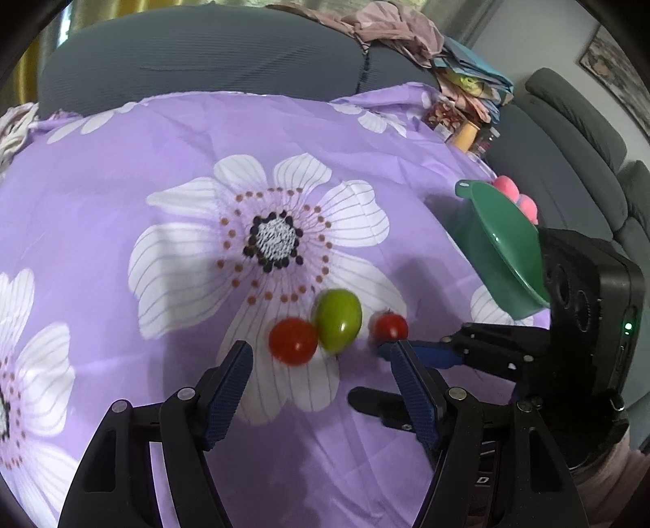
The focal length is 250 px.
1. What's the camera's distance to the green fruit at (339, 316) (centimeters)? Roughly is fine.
16cm
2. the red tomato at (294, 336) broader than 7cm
No
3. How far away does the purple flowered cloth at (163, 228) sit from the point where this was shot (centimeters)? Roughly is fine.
15cm
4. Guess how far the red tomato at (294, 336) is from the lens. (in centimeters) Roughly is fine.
15cm
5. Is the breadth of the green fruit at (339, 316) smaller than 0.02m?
No
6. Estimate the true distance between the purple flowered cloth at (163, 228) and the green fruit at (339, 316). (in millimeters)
137mm
